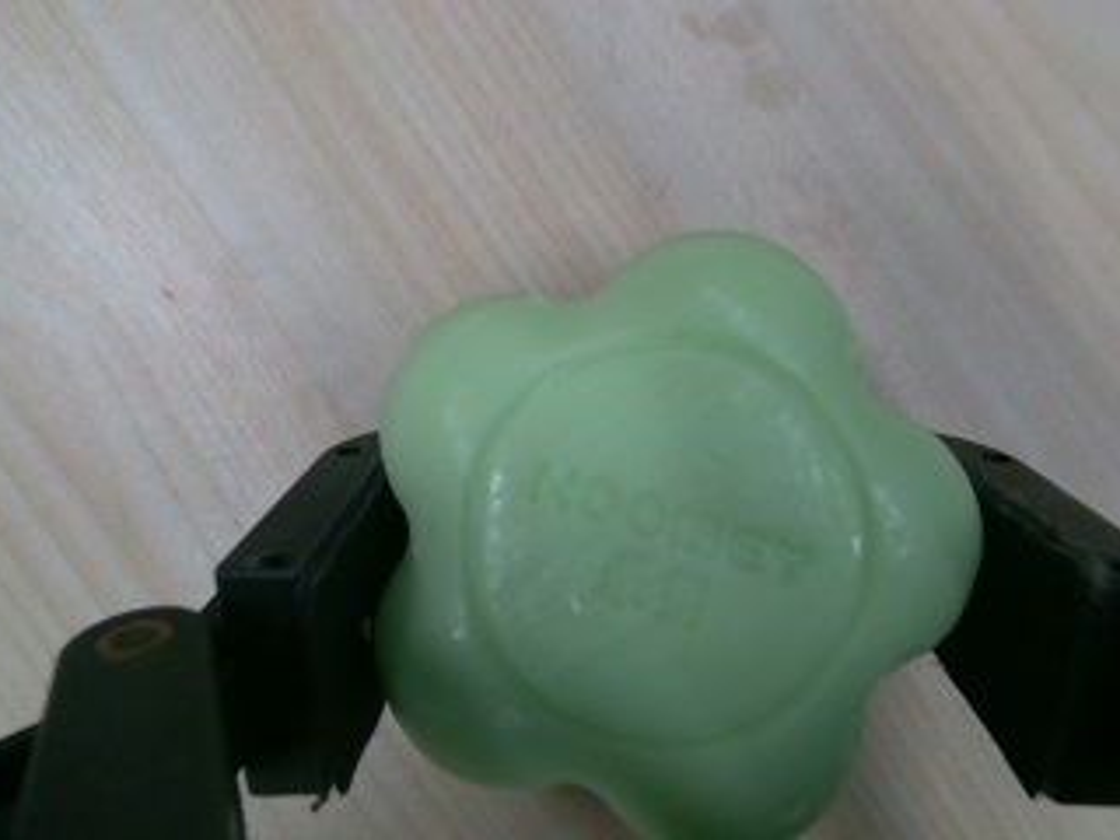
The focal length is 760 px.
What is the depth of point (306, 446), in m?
0.114
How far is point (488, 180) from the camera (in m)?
0.114
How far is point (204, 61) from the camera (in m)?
0.111
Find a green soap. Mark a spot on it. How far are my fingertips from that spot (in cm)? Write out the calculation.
Where the fingertips would meet: at (643, 463), depth ≈ 11.2 cm
Green soap: at (694, 526), depth ≈ 7.0 cm
Ahead = object depth − fingertip depth = 7.0 − 11.2 = -4.2 cm
Right of the fingertips ≈ 0.1 cm
Down from the fingertips ≈ 0.3 cm
Distance = √(ahead² + right² + down²) = √((-4.2)² + 0.1² + 0.3²) = 4.2 cm
